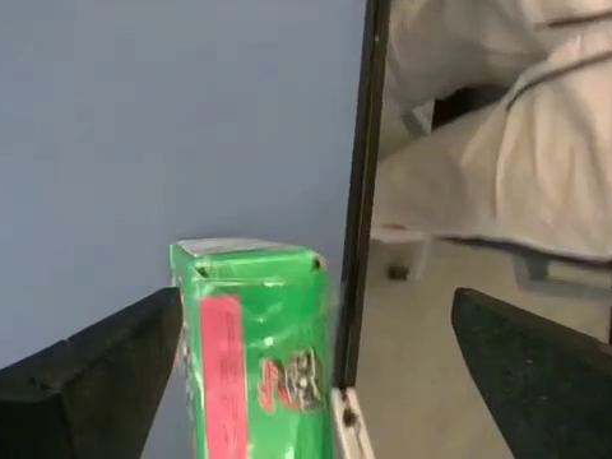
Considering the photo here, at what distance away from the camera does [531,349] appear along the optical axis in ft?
0.265

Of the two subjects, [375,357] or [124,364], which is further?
[375,357]

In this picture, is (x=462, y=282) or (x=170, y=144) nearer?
(x=170, y=144)

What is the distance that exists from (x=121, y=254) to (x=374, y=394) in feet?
3.955

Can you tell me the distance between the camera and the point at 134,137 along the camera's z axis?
21.6 centimetres

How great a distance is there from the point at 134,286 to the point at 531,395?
0.194 meters

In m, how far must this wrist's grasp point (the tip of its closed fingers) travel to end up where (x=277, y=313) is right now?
0.012

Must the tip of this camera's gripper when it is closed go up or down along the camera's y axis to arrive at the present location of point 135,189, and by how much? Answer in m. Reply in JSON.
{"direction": "up", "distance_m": 0.042}

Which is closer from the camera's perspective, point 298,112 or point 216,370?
point 216,370

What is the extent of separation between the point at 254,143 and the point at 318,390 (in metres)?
0.160

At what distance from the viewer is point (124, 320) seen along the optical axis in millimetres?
81

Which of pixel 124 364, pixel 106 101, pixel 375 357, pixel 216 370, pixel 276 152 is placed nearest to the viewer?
pixel 124 364

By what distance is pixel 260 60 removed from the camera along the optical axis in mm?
242

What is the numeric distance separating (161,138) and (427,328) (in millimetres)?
1267

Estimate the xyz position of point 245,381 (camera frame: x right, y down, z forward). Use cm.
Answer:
(-1.7, 4.2, 11.1)

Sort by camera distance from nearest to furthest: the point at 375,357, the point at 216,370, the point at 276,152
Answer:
1. the point at 216,370
2. the point at 276,152
3. the point at 375,357

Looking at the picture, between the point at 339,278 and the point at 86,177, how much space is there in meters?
0.159

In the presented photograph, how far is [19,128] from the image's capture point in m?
0.194

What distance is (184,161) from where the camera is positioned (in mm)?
227

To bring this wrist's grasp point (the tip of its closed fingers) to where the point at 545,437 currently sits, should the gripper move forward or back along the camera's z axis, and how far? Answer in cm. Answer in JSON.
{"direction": "back", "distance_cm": 3.2}

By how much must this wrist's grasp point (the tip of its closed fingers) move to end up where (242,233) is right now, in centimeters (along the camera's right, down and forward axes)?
(-4.1, -1.7, 13.1)

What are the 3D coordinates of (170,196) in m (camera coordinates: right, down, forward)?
(-0.075, -0.018, 0.225)

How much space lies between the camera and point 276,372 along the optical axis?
11.5 cm

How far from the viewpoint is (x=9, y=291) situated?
194 mm

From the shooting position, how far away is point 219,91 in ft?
0.766

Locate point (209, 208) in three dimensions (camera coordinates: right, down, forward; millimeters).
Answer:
(-55, -12, 233)
